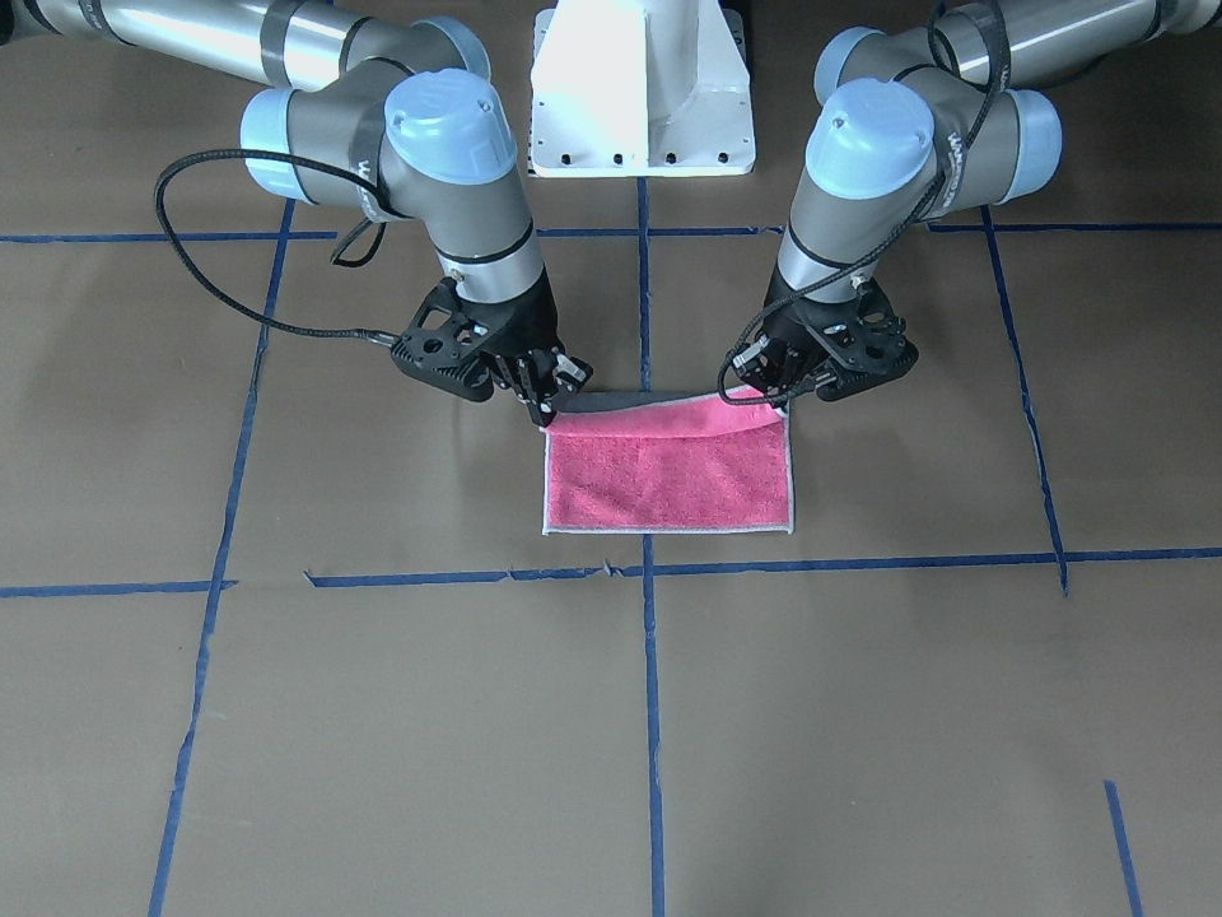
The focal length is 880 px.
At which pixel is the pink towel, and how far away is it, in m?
(714, 464), 0.882 m
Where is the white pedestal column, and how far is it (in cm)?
(620, 87), 100.5 cm
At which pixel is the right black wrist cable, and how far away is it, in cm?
(372, 182), 59.4 cm
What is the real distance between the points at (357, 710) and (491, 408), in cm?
31.2
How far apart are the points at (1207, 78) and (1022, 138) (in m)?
0.72
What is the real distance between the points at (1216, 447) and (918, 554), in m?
0.35
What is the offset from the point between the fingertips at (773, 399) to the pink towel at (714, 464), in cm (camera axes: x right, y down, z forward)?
-5.7, 6.3, 2.5
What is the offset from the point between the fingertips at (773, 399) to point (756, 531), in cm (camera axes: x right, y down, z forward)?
-1.6, 12.9, -0.2
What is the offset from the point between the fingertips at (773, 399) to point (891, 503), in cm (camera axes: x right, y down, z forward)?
12.0, 10.3, 2.2
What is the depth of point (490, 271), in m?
0.64
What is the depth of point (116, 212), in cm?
97.4
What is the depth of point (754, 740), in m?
0.78
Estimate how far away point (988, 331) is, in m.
0.96
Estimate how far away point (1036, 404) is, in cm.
92.7
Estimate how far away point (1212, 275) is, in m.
1.01
